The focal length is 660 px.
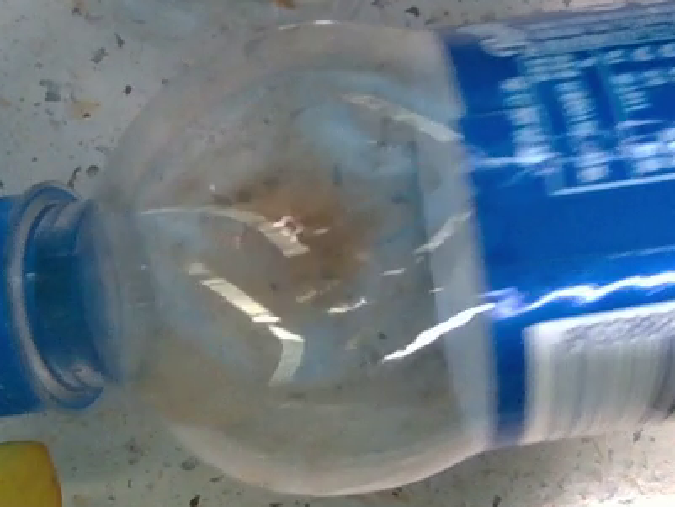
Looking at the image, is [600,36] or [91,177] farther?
[91,177]

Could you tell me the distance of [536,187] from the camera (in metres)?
0.063

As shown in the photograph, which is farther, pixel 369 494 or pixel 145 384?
pixel 369 494

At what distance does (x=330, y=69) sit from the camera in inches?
2.88

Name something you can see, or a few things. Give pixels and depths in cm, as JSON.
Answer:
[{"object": "blue-labelled bottle", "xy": [505, 245], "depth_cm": 6.3}]

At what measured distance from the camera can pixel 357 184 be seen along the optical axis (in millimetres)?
68

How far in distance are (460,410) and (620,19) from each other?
0.154 ft

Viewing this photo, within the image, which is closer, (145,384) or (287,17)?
(145,384)

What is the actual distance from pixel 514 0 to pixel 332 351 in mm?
89

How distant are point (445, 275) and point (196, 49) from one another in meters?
0.079

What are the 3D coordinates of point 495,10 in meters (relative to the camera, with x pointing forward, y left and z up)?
(0.125, -0.031, 0.047)

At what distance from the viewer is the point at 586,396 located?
6.9 centimetres

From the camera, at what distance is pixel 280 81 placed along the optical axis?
0.075 meters

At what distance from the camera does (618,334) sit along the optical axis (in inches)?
2.54

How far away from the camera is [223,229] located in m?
0.071

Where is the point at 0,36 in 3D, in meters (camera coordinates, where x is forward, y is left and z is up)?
(0.120, 0.061, 0.039)

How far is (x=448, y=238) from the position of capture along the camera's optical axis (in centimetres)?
6.5

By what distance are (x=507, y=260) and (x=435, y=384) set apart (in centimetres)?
1.6
